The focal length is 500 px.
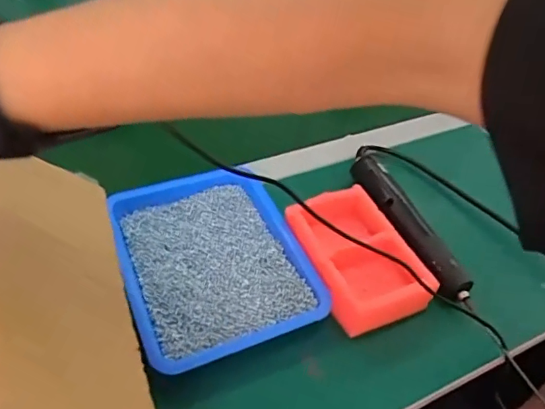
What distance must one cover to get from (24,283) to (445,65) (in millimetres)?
243

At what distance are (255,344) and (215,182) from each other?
0.709 feet

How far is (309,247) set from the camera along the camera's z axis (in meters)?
0.508

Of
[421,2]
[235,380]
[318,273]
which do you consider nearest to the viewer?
[421,2]

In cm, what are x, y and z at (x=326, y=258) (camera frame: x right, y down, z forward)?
(5.3, 5.3, 49.3)

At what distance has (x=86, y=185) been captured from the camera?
1.407ft

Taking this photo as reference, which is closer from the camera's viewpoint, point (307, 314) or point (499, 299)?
point (307, 314)

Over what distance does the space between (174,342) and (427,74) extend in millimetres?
327

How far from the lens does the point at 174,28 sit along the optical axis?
212mm

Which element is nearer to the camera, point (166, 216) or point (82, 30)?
point (82, 30)

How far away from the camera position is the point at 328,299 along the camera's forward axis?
0.474 meters

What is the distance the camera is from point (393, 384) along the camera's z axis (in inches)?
18.04

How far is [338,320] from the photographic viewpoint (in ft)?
1.558

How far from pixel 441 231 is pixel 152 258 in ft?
1.273

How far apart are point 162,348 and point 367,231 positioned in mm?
237

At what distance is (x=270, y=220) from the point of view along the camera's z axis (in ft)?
1.787

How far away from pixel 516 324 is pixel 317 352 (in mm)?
357

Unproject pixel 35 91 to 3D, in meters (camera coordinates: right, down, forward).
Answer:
(-0.100, -0.048, 0.212)

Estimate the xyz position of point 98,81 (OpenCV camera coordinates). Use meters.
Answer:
(-0.075, -0.053, 0.218)

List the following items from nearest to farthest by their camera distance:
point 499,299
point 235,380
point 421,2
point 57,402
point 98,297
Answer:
point 421,2 < point 57,402 < point 98,297 < point 235,380 < point 499,299

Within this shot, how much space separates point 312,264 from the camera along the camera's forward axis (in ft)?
1.637

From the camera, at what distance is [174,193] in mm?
568

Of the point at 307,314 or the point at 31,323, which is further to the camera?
the point at 307,314
